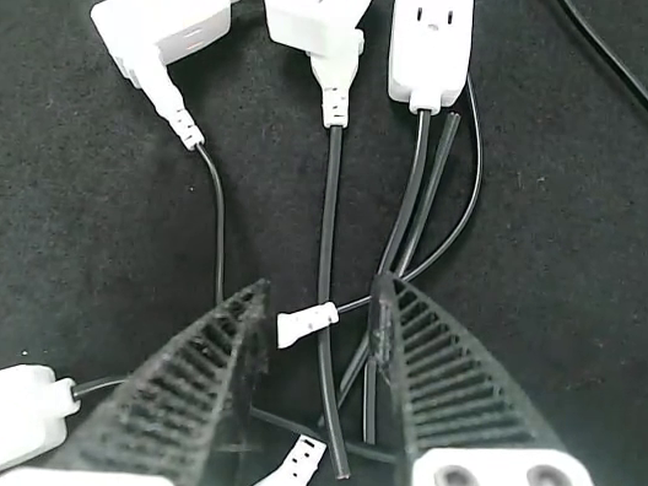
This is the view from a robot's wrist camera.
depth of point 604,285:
21.1 centimeters
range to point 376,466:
19.4 centimeters
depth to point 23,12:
22.7 centimeters
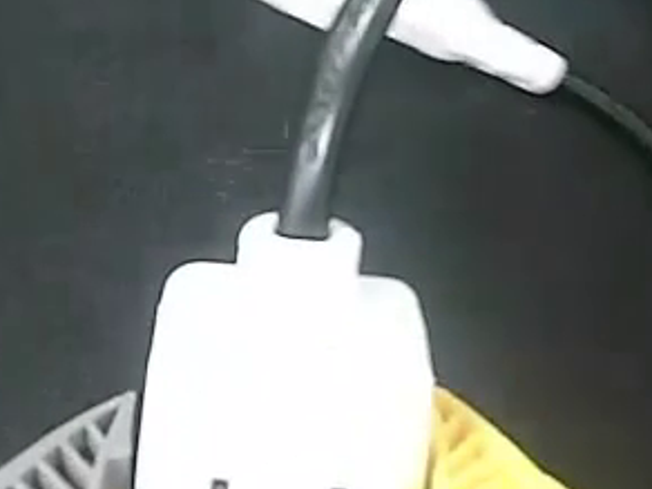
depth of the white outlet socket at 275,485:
10.6 centimeters
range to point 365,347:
10.8 centimeters
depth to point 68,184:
19.5 centimeters
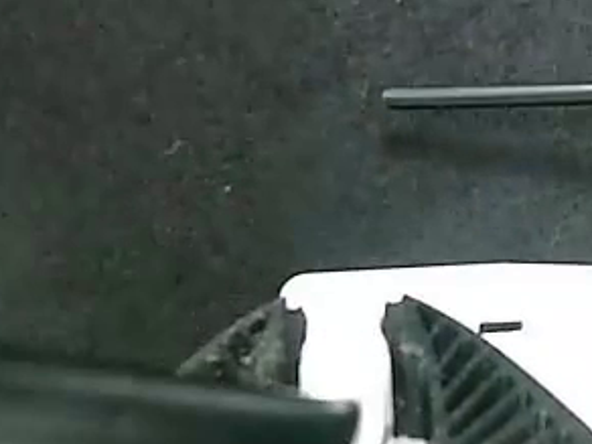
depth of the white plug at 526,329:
12.5 centimeters
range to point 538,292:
12.8 centimeters
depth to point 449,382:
11.2 centimeters
